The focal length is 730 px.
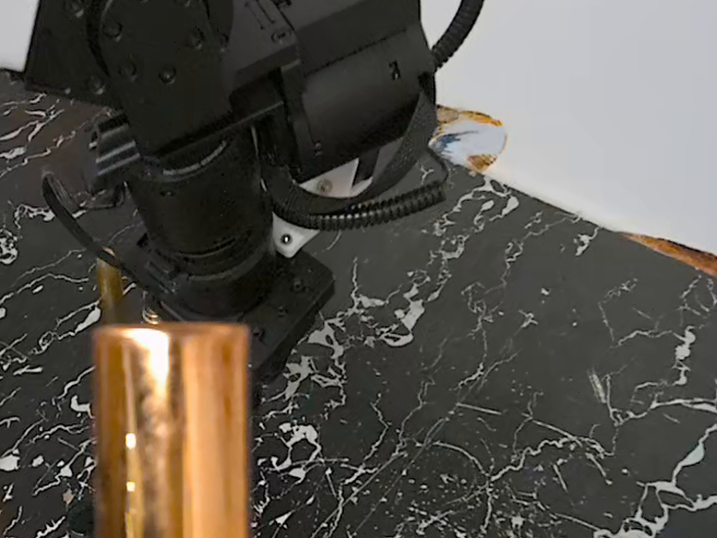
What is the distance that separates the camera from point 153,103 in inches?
9.36

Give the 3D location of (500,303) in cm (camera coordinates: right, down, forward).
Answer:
(9.8, 2.8, 58.6)

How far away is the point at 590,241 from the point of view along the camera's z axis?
2.133 ft

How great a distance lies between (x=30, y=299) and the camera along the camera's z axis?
527 mm

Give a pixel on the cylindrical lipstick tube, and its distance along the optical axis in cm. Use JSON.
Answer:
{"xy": [170, 518], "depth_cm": 5.9}

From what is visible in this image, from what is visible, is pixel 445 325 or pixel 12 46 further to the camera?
pixel 445 325

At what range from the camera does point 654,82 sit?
62.4 centimetres

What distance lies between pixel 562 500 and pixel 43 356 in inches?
13.94

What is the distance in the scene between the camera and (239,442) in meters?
0.06

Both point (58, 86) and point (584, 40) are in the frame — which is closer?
point (58, 86)

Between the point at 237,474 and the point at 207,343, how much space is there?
0.037 ft

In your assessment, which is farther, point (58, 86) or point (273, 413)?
point (273, 413)

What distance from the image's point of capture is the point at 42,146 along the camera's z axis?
26.23 inches

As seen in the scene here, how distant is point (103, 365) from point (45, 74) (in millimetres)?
185

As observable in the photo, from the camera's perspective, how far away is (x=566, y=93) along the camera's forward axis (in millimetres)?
658

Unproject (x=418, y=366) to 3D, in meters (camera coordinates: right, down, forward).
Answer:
(0.037, 0.066, 0.531)

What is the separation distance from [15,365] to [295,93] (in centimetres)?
31.5

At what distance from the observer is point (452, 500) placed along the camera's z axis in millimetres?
457
